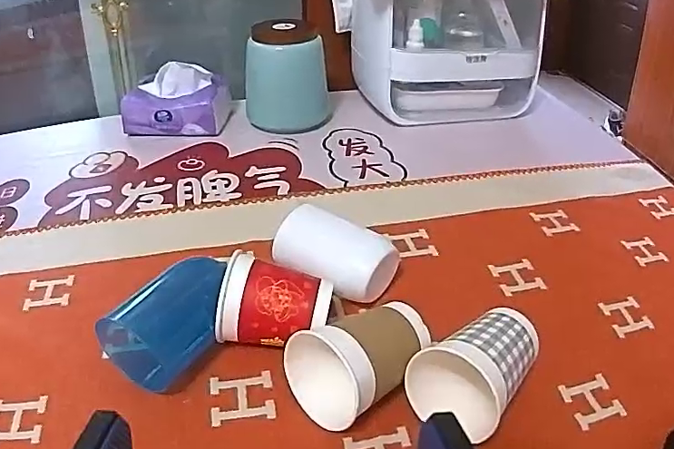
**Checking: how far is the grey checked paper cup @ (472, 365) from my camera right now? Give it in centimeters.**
approximately 33 cm

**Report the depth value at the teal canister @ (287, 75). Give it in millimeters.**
approximately 682 mm

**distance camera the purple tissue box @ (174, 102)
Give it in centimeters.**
approximately 72 cm

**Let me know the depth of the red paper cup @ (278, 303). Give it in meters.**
approximately 0.40 m

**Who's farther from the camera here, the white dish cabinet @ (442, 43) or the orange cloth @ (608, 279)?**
the white dish cabinet

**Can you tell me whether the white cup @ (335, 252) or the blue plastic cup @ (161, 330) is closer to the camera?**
the blue plastic cup

